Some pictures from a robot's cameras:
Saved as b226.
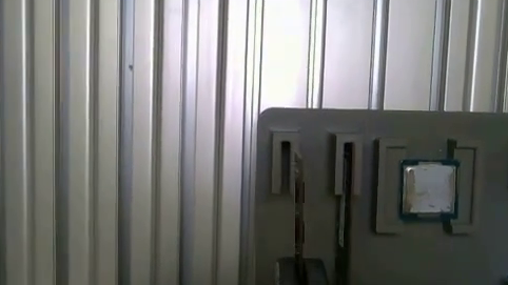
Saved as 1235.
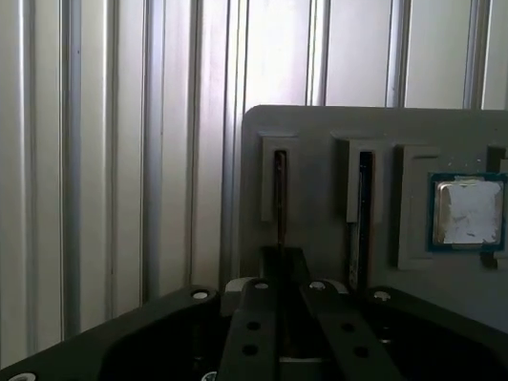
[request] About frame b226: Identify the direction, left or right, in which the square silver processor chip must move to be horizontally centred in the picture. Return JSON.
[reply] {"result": "left"}
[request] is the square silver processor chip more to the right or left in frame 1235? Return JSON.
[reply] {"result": "right"}
